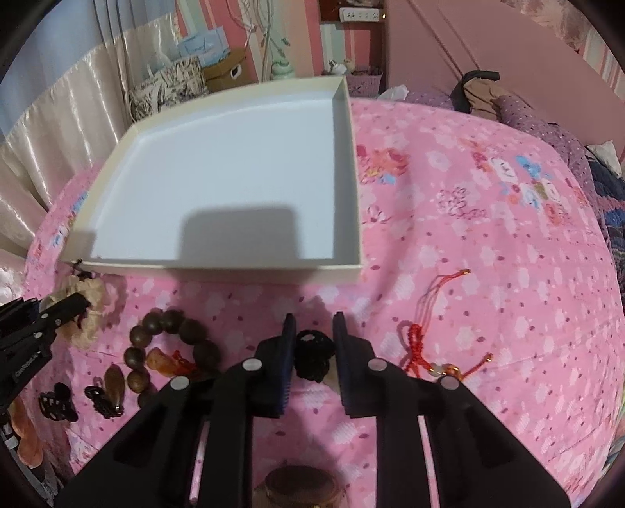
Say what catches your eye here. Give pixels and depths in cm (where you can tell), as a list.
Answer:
- brown teardrop pendant (114, 385)
- red knotted cord charm (415, 350)
- small black knotted ornament (312, 357): 11.0 cm
- shallow white cardboard tray (347, 129)

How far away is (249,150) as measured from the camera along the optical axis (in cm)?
22.8

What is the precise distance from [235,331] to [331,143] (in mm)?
188

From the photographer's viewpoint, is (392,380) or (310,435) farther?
(310,435)

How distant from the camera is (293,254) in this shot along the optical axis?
173mm

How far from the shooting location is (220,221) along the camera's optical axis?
0.193 meters

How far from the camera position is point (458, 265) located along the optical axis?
0.149 metres

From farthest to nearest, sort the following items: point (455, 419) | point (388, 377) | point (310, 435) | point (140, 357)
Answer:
point (140, 357) → point (310, 435) → point (388, 377) → point (455, 419)

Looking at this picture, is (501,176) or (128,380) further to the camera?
(501,176)

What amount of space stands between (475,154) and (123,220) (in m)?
0.394

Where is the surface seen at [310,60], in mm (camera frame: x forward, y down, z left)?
(743, -798, 10)

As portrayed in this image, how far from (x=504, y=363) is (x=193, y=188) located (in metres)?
0.309

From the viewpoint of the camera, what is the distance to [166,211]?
208 millimetres

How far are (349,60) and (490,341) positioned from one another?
3.404 ft

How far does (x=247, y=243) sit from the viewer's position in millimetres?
181

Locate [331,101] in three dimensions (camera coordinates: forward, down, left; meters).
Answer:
(0.250, -0.190, -0.022)

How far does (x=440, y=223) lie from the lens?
0.163m

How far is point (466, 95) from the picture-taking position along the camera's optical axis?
59.4 centimetres
